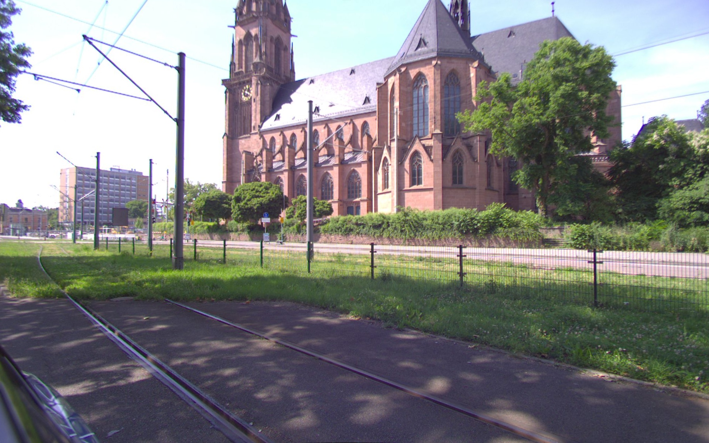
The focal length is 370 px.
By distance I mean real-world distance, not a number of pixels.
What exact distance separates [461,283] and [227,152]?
75028 millimetres

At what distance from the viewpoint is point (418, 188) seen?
4082 centimetres

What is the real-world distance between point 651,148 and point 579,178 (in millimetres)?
5083

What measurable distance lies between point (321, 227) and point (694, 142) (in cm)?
3210

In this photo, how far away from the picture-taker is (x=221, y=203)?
57.2 metres

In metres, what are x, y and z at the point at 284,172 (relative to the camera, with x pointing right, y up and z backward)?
(-11.00, 7.82, -62.68)

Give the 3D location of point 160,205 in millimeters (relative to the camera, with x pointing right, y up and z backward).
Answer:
(-25829, 1983, -50396)

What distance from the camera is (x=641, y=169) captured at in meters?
31.7

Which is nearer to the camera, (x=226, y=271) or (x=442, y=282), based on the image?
(x=442, y=282)

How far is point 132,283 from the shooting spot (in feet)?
34.0

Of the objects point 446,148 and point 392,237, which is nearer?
point 392,237

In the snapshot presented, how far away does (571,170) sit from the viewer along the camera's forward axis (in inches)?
1149

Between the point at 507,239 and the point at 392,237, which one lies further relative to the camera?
the point at 392,237

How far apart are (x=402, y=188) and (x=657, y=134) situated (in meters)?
22.4

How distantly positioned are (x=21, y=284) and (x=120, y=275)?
8.62ft

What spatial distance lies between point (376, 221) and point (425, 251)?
28.4ft

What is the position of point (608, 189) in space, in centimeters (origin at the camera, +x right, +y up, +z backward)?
(2195, 249, -3119)

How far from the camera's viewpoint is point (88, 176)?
1085 inches

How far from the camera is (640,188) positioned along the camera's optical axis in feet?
103

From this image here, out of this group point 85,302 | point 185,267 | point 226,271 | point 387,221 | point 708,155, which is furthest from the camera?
point 387,221

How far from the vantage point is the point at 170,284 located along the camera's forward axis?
30.4 ft

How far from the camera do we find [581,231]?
89.9 ft

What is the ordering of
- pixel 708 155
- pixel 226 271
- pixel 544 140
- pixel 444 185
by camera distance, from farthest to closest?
pixel 444 185 > pixel 544 140 > pixel 708 155 > pixel 226 271
